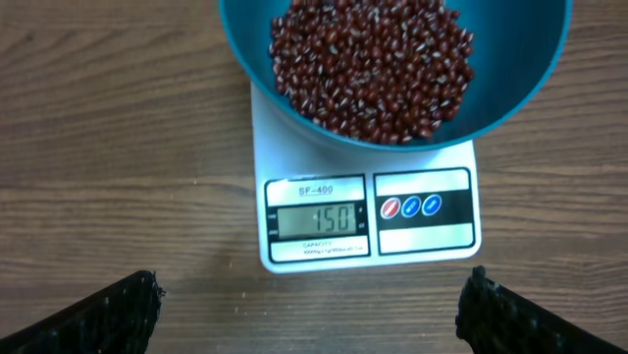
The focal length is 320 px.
Operator: in gripper frame, up/down to the blue bowl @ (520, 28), in cm? A rough figure will do. Reply in plain English.
Robot: I'd say 7 centimeters up.
Operator: After a 5 centimeters push forward along its pointing axis, is the end effector still shy of the display @ (319, 220)? Return a boolean.
Robot: True
Operator: How much further along its pointing direction must the tool tip go to reach the level of the white scale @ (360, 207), in cm? A rough figure will do. Reply in plain English.
Robot: About 11 centimeters along the axis.
Operator: How much left-right adjustment before the fingers are lined up with the white scale, in cm? A rough figure will do. Reply in plain English.
Robot: Roughly 3 centimeters right for the white scale.
Operator: How far ahead along the tool axis is the blue bowl from the TCP, in cm? A rough figure will do. Reply in plain English.
Robot: Approximately 12 centimeters.
Operator: Before grasping the blue bowl, does the gripper need to go left? Return a boolean.
Robot: False
